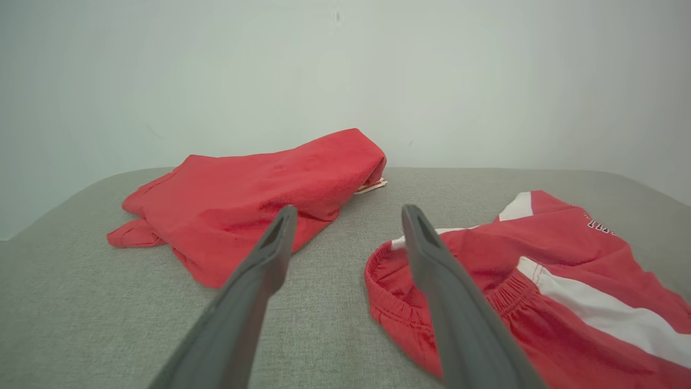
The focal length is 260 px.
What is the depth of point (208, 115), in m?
0.579
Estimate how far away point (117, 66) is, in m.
0.515
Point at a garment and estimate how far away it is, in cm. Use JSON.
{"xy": [207, 207], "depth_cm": 25.6}
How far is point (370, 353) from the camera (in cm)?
19.1
